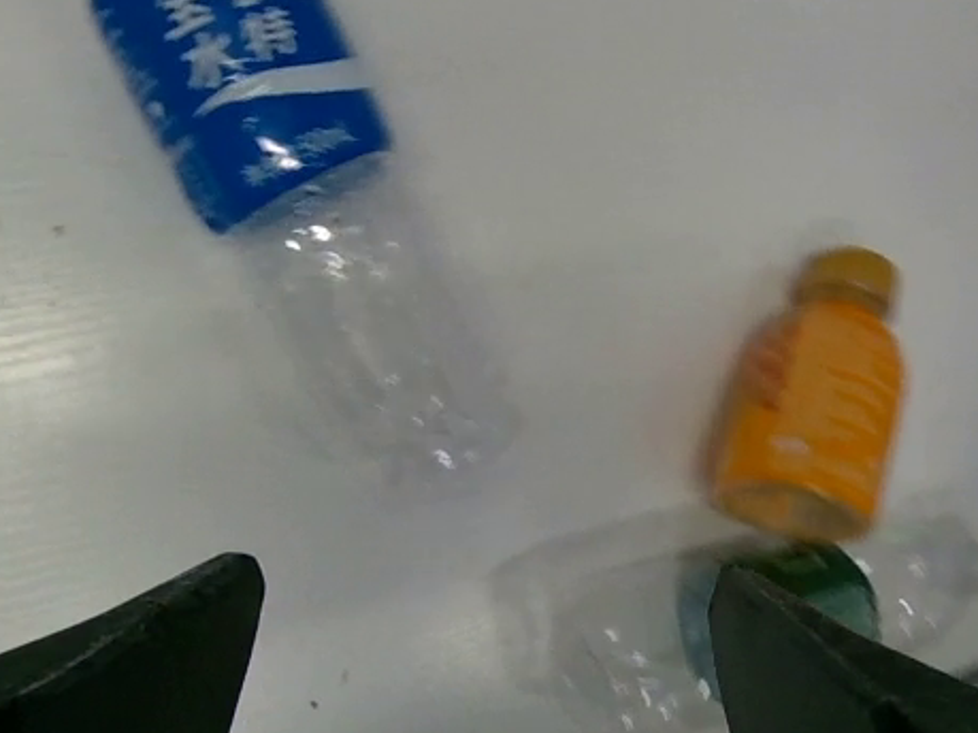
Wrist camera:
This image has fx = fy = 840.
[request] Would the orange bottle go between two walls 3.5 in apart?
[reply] yes
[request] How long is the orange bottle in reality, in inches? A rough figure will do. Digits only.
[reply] 5
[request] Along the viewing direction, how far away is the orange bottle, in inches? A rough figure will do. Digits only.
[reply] 12
